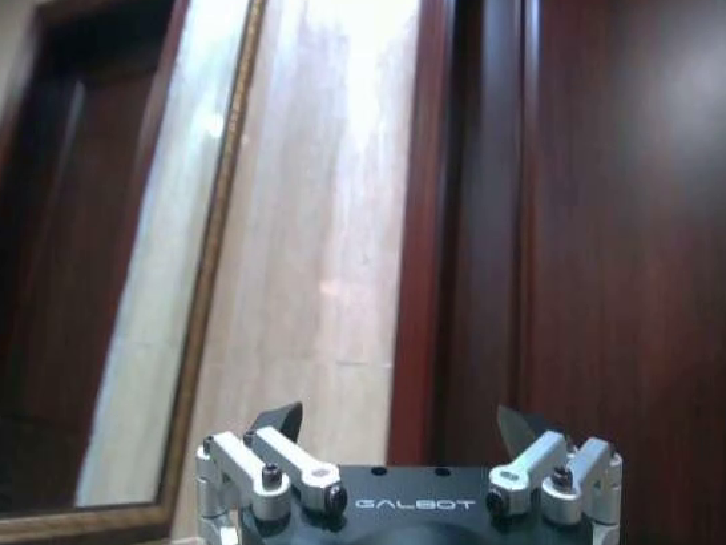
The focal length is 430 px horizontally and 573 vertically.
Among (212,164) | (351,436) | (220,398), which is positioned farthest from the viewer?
(212,164)

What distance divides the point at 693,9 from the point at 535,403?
65.3 cm

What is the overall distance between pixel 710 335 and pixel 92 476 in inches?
50.61

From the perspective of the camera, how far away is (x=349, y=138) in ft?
3.171

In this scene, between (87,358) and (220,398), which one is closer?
(220,398)

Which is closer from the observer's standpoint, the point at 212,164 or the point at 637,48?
the point at 637,48

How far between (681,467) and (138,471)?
42.01 inches

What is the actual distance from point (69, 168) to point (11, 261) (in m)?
0.312

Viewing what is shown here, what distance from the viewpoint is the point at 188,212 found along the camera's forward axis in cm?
115.4

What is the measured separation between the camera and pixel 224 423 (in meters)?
0.922

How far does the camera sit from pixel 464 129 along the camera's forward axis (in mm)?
962

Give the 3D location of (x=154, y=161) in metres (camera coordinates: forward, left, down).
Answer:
(1.222, 0.580, -0.233)

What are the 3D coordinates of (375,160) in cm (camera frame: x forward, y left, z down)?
(92.2, -2.7, -18.0)

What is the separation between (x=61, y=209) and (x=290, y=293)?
1.117m

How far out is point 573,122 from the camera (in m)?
0.863

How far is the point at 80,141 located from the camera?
1.612 metres

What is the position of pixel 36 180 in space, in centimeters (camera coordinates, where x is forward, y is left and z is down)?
(161.9, 119.7, -25.4)

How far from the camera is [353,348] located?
2.773 feet

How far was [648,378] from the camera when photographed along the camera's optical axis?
2.313 feet

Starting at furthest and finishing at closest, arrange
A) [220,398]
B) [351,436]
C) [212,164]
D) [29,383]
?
1. [29,383]
2. [212,164]
3. [220,398]
4. [351,436]

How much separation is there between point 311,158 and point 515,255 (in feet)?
1.569

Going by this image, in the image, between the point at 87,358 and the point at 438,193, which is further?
the point at 87,358

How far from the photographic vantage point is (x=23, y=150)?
1600mm
